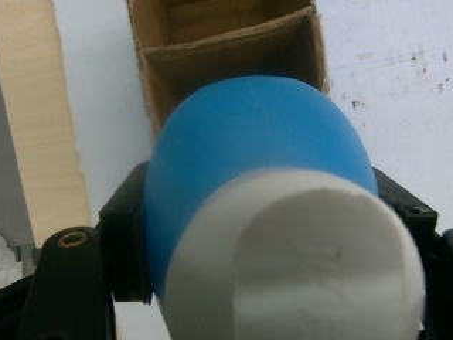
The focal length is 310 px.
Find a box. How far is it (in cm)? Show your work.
Position in the image: (210, 40)
Edge pixels: (140, 68), (320, 36)
Apparent span = √((320 − 140)² + (68 − 36)²) = 183 px
True span ≈ 9.6 cm
Distance from the camera = focal length × true span / apparent span = 310 × 9.6 / 183 = 16.3 cm
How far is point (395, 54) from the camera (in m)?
0.313
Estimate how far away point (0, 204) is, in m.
0.975
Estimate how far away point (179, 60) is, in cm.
17.7
